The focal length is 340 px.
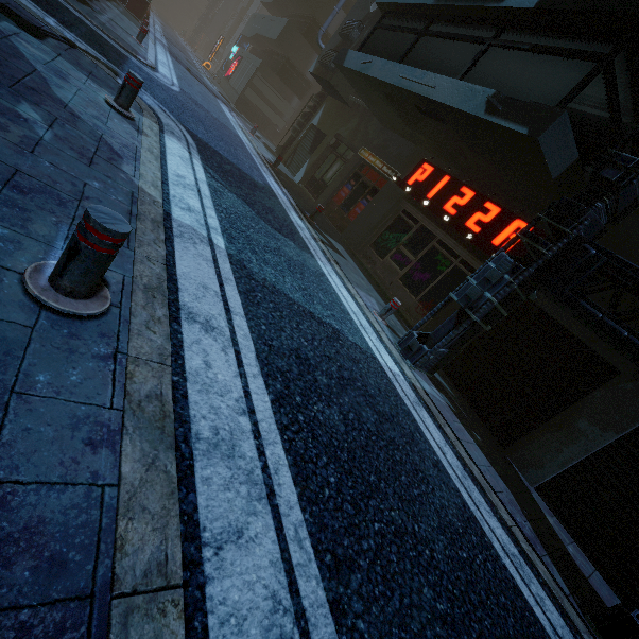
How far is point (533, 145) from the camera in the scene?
18.6 feet

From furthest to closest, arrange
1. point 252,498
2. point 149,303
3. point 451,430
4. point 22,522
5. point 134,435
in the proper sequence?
point 451,430 → point 149,303 → point 252,498 → point 134,435 → point 22,522

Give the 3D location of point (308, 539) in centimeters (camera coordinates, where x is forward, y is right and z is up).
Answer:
(204, -7, -134)

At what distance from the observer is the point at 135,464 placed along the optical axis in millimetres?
1634

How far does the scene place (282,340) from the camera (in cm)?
371

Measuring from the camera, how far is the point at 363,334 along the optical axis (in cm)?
602

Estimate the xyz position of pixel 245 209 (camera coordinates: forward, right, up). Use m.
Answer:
(6.59, -1.42, 2.11)

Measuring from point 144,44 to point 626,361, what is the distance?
64.5 feet

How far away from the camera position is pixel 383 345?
21.5 feet

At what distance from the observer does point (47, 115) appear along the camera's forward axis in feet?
12.1

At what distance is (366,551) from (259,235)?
4996mm

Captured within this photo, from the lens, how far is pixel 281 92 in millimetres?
26056

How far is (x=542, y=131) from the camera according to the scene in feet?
17.6

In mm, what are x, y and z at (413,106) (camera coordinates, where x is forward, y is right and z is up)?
(10440, 2845, 6433)

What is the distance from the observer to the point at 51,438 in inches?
58.5

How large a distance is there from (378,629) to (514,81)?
335 inches

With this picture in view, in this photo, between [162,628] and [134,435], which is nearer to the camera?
[162,628]

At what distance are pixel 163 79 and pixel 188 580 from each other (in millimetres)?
14011

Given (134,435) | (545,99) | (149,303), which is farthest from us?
(545,99)

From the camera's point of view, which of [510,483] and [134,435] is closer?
[134,435]

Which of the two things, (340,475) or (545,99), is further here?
(545,99)

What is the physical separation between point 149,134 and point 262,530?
6216 millimetres

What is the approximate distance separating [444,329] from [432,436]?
2594 millimetres
